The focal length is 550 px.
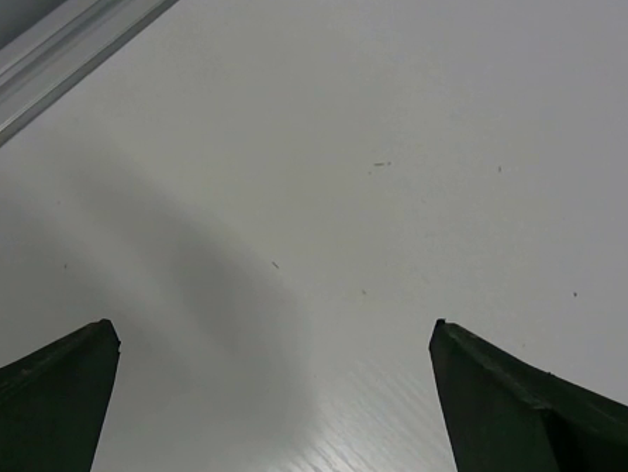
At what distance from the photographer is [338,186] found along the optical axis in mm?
265

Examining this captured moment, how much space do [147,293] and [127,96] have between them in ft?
0.30

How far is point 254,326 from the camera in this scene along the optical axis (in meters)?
0.24

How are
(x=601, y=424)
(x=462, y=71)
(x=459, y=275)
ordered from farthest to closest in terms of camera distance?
(x=462, y=71) > (x=459, y=275) > (x=601, y=424)

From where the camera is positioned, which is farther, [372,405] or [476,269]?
[476,269]

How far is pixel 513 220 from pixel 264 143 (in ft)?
0.43

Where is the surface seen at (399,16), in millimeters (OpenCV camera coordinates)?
(44, -114, 295)

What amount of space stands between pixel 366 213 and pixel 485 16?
0.13 m

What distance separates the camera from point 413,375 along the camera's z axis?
25.2 cm

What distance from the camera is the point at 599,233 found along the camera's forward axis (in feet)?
0.95

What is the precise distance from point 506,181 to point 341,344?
121 mm

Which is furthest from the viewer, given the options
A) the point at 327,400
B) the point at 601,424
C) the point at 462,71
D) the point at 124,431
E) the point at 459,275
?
the point at 462,71

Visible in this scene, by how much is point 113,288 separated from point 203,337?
0.144ft

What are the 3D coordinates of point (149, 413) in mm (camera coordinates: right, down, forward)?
(-69, 74, 224)

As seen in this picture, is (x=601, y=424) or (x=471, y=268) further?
(x=471, y=268)

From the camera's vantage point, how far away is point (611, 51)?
0.32m

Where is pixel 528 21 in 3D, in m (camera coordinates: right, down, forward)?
(0.118, -0.118, 0.312)

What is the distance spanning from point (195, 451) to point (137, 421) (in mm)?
27

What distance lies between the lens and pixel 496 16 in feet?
1.01

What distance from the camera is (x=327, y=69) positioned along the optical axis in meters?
0.28

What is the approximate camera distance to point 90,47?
258mm

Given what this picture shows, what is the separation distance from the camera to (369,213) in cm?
26.6

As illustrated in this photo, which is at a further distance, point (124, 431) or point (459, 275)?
point (459, 275)
